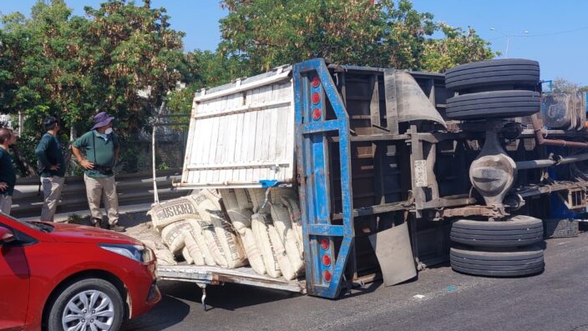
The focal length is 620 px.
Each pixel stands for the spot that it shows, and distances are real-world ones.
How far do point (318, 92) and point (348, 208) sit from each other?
130 centimetres

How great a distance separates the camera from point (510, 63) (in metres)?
7.74

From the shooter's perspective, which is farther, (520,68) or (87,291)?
(520,68)

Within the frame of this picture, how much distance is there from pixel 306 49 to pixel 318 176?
1090cm

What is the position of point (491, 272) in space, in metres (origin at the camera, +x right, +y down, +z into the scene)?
(2.42, 1.31, 7.65)

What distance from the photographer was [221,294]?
24.1 ft

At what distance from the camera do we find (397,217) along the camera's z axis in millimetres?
7848

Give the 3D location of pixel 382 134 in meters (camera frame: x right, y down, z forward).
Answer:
(1.05, -0.37, 7.41)

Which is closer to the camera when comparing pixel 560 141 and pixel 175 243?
pixel 175 243

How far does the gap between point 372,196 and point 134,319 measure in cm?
310

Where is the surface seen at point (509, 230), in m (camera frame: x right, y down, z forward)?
(2.60, 0.79, 7.58)

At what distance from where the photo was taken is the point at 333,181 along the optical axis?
6.87 meters

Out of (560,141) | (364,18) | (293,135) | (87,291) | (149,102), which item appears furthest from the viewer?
(364,18)

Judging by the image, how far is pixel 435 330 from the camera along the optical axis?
5.62m

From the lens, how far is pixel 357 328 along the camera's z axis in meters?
5.72

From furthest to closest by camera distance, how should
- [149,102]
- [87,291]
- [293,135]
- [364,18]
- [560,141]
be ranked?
[364,18] → [149,102] → [560,141] → [293,135] → [87,291]

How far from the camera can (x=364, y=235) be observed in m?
7.37

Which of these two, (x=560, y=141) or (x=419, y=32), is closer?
(x=560, y=141)

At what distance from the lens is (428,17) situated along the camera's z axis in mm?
20630

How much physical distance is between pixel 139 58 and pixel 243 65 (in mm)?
7048

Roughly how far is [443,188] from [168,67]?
5972 millimetres

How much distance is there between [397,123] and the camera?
25.1ft

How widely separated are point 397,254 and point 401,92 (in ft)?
6.44
